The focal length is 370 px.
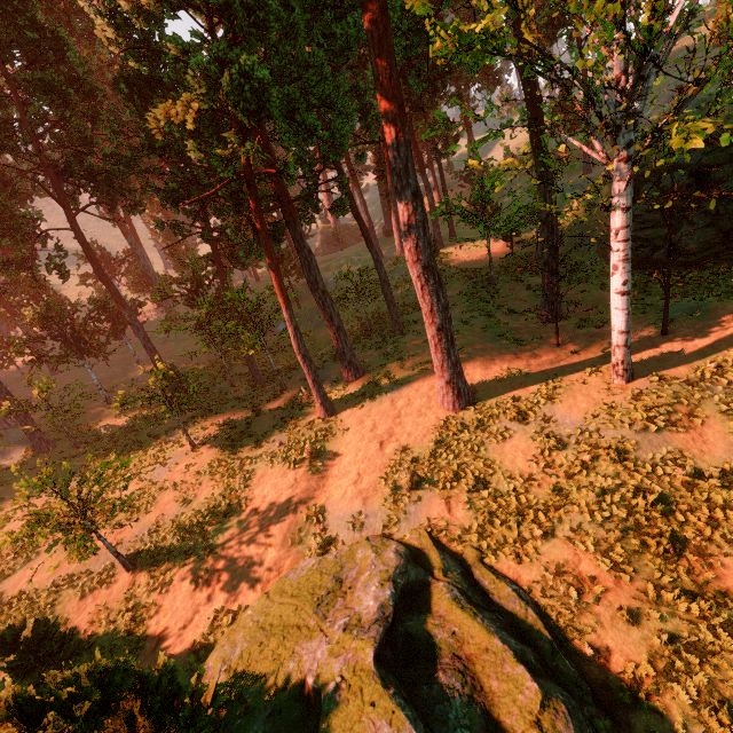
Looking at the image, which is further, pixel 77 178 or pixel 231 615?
pixel 77 178

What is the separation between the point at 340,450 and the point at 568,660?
434 inches

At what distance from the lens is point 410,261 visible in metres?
13.4

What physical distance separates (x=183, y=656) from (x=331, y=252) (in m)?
55.0

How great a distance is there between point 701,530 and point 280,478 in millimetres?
14246

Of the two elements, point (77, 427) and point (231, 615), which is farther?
point (77, 427)

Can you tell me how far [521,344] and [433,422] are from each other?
7.23 metres

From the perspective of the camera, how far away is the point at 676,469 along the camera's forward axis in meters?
10.9

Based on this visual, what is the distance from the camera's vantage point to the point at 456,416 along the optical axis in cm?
1576

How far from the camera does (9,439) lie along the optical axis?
27266mm

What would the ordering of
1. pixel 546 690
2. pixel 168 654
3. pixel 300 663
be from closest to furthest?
pixel 546 690
pixel 300 663
pixel 168 654

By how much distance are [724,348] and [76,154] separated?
3884cm

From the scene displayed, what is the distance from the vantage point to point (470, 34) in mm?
8984

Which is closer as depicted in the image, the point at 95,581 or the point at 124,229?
the point at 95,581

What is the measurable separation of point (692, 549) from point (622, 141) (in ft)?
37.6

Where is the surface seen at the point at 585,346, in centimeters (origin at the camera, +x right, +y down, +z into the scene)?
(1058, -97, 1769)

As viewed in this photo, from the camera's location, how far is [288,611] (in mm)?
9312

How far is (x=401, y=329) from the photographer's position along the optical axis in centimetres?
2516

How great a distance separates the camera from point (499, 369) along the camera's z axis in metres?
17.7

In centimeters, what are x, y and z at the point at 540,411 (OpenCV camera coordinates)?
(682, 178, 1441)

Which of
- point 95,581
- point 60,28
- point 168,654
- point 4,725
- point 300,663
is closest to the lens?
point 4,725

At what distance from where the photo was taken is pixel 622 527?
32.0 ft

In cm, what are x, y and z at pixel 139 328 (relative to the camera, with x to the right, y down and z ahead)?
(-1688, -285, 2722)
